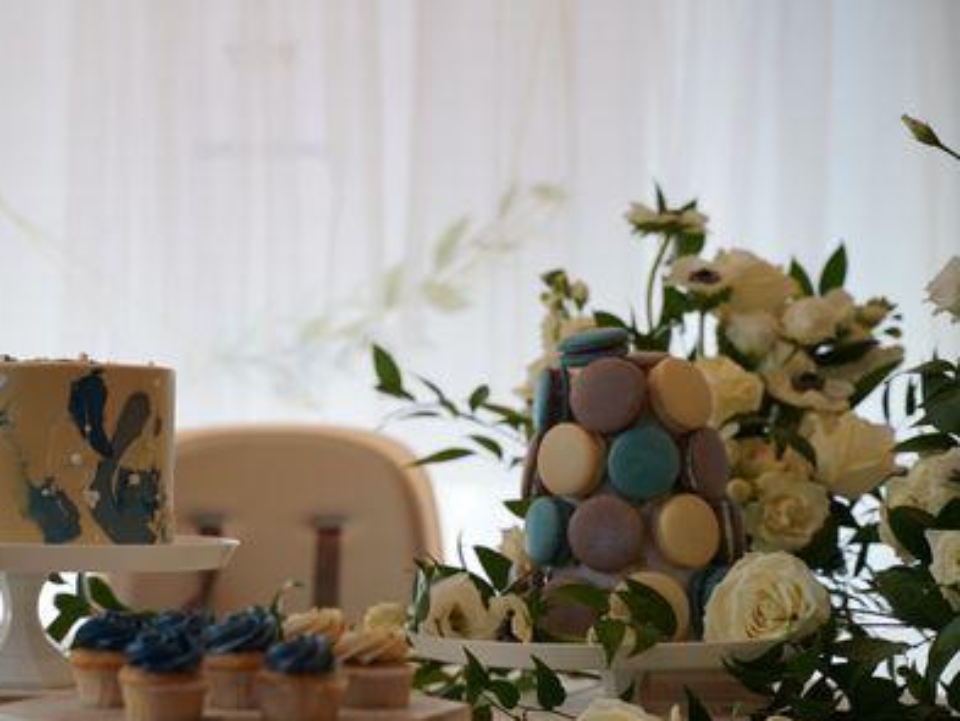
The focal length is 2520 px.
Q: Would a 0.1 meters slot accommodate the macaron tower stand located at (621, 509) widthwise?
1: No 2: Yes
A: 1
Q: Pick the nearer of the white cake stand located at (589, 656) and the cupcake located at (164, 675).
1: the cupcake 2: the white cake stand
A: 1
Q: At what distance from the camera does the macaron tower stand located at (621, 509) appear?
1: 1.7 meters 2: 1.0 meters
A: 1
